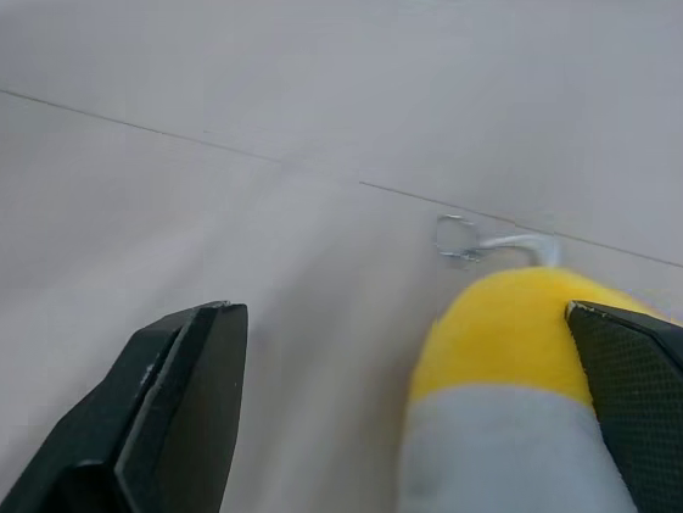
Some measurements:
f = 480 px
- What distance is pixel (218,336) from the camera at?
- Close to 3.1 inches.
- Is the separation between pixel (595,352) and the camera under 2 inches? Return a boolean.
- False
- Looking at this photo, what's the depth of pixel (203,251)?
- It's about 6.1 inches away.
